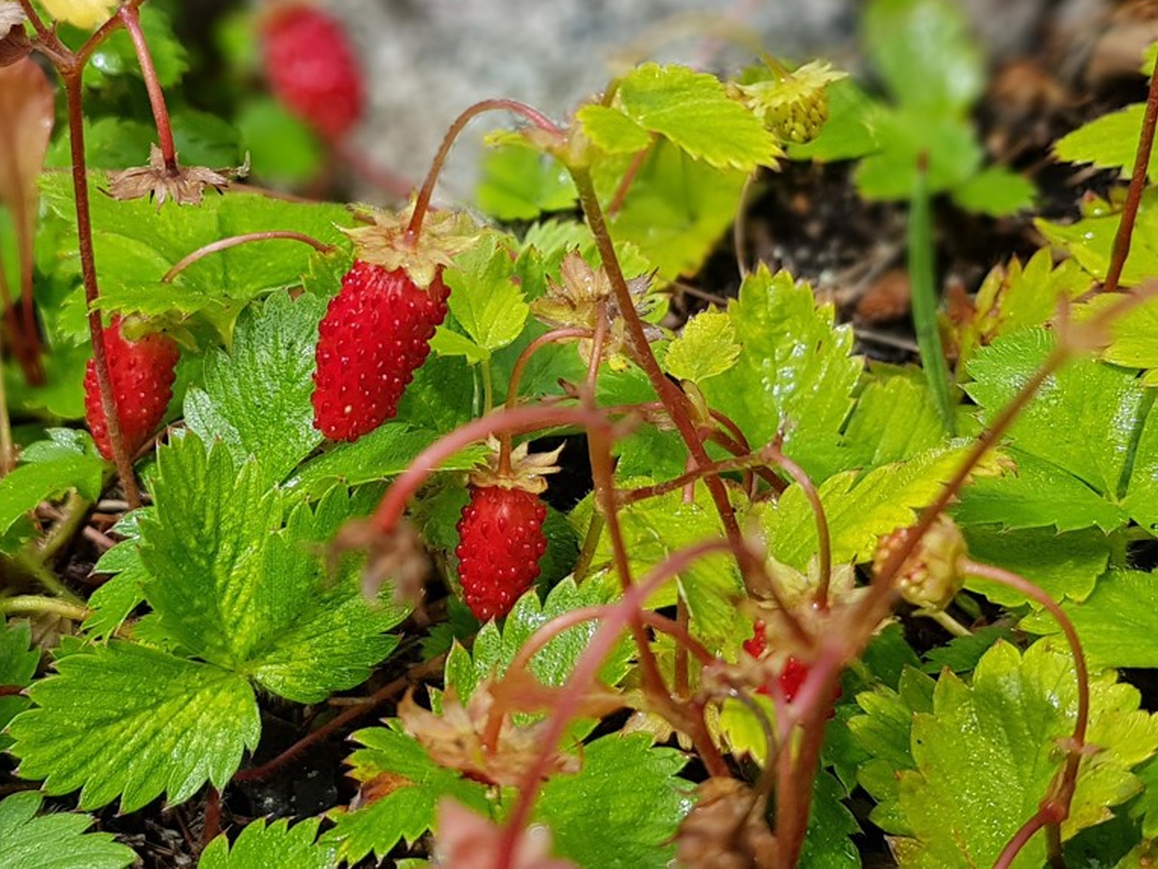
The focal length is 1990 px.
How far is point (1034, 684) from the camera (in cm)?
18.8
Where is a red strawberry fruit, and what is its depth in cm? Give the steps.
Position in the image: (502, 531)
Edges: (484, 619), (522, 446)
Size in pixels = √((522 - 484)² + (619 - 446)²) = 177 px
Actual size ≈ 1.7 cm
Distance = focal length × actual size / size in pixels = 1990 × 1.7 / 177 = 19.1 cm
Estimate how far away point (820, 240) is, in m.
0.296
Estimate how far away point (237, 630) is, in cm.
19.4
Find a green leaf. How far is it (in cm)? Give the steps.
Position in the image: (250, 578)
Edges: (152, 472), (353, 683)
Size in pixels = √((353 - 152)² + (683 - 472)²) = 291 px
Actual size ≈ 2.9 cm
Distance = focal length × actual size / size in pixels = 1990 × 2.9 / 291 = 19.8 cm
